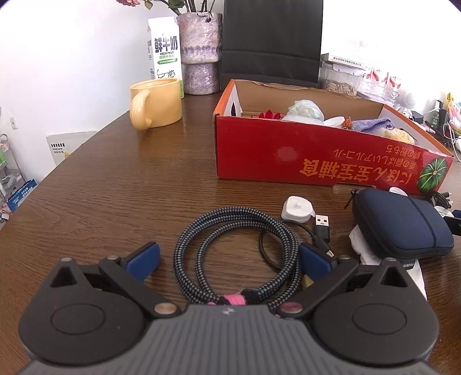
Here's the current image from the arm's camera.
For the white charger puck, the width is 3 centimeters.
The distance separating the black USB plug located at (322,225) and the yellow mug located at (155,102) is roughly 31 centimeters.
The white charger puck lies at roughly 18 centimeters from the camera.
